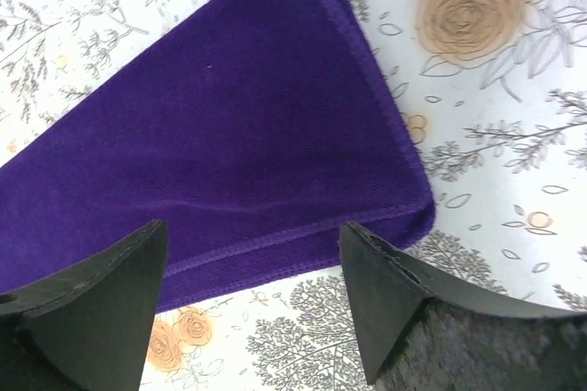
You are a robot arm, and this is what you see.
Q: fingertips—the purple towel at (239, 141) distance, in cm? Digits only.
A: 7.7
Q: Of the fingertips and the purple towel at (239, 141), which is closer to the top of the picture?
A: the purple towel at (239, 141)
